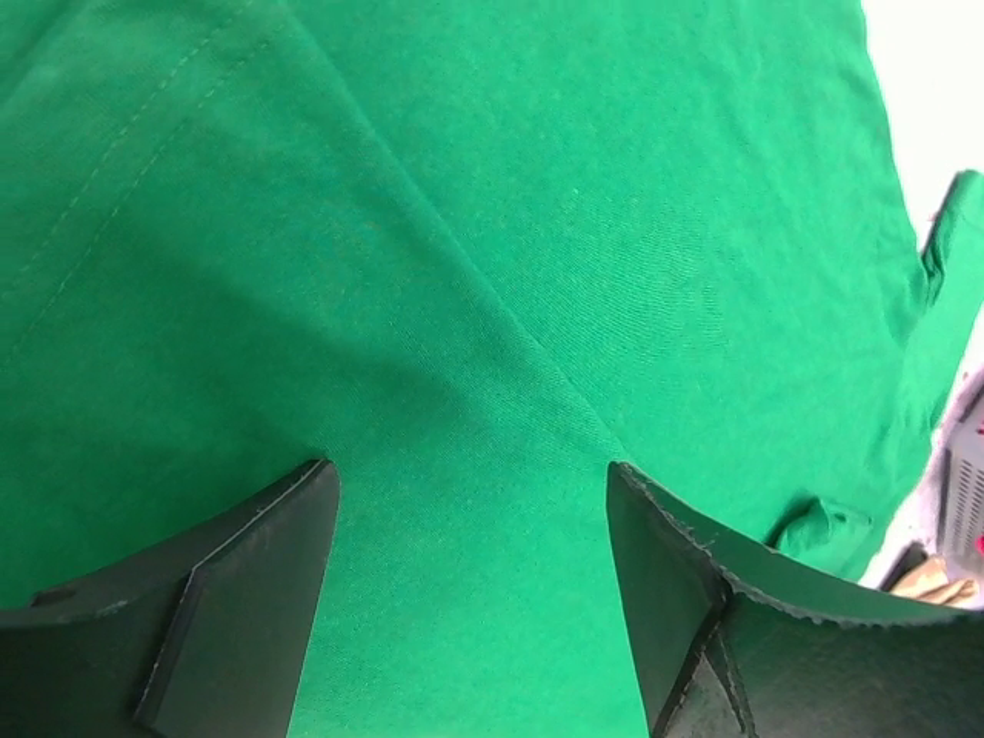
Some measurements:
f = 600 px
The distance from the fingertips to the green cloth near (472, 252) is 5.5cm.
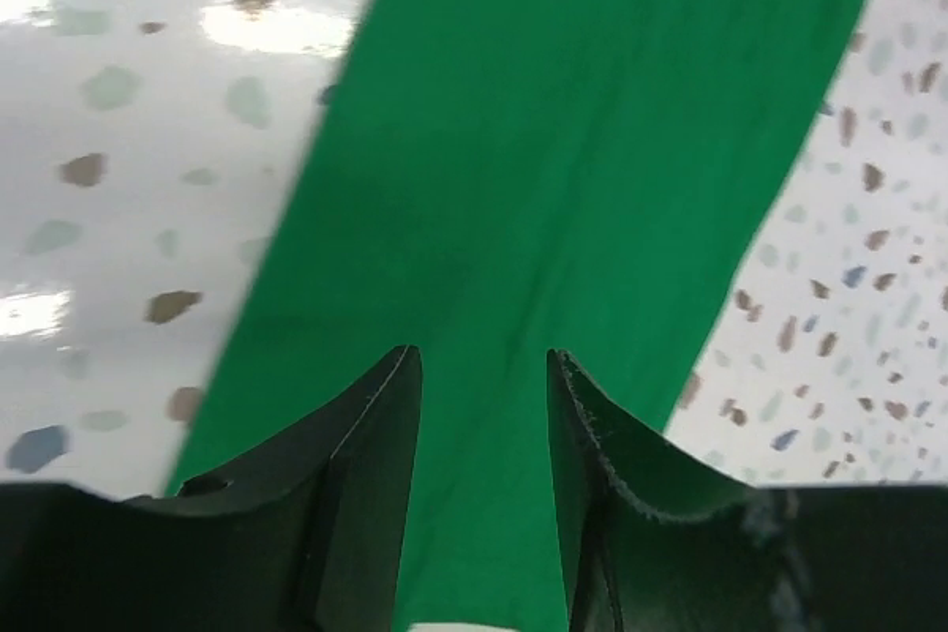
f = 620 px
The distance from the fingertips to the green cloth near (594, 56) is 14.0cm.
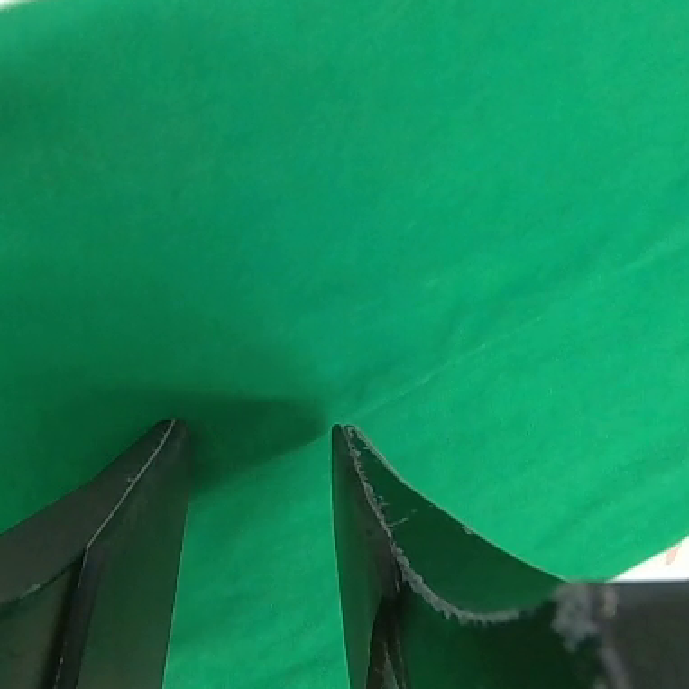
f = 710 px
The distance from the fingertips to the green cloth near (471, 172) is 7.6cm.
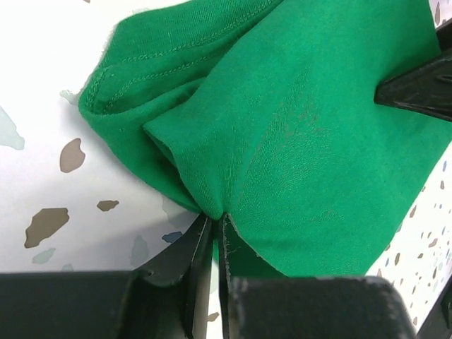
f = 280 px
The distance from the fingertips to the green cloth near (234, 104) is 6.0cm.
